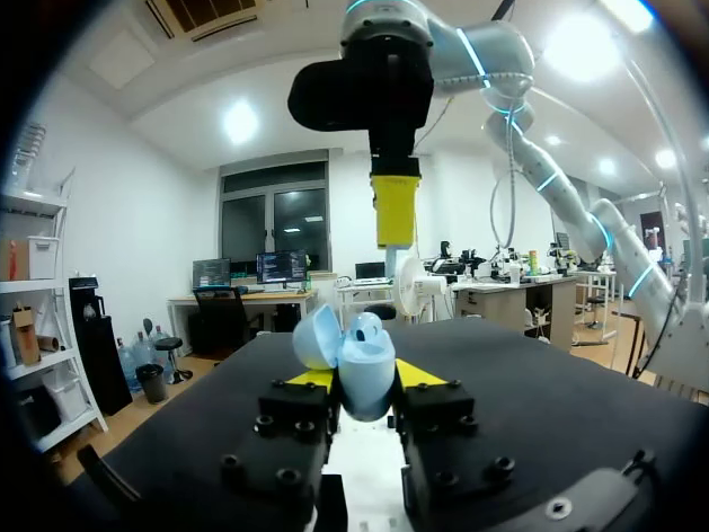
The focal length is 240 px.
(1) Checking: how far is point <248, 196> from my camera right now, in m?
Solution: 2.96 metres.
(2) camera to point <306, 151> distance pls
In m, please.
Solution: 2.83 metres.
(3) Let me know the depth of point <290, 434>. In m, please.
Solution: 0.06 metres.
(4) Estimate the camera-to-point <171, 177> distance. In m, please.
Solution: 2.06 metres.
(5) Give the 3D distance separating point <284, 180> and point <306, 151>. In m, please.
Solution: 0.48 metres.
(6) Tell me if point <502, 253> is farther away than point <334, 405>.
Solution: Yes.
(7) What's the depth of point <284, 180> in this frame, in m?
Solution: 2.94 metres.
